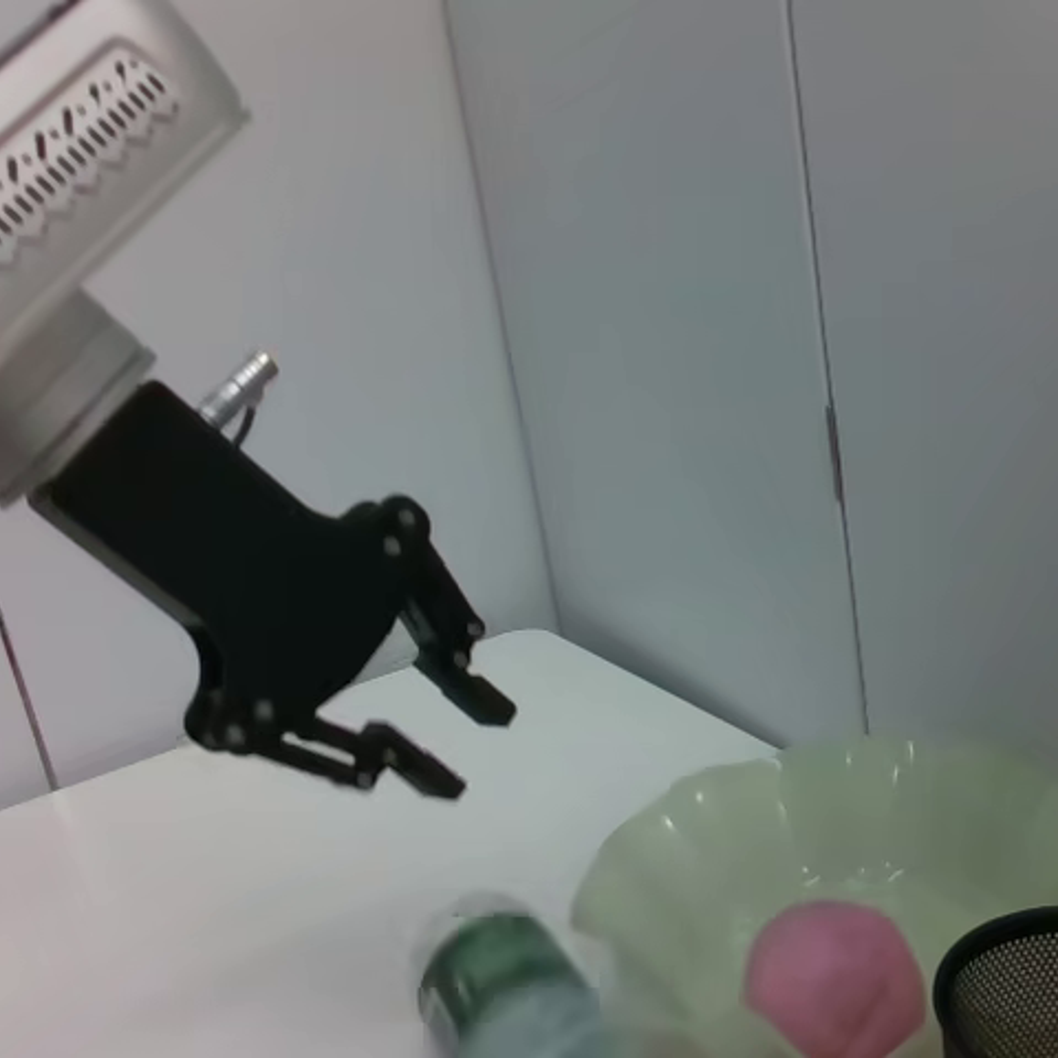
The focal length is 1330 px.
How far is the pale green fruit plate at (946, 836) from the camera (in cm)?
55.5
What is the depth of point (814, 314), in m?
0.619
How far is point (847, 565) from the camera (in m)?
0.653
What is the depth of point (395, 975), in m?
0.603
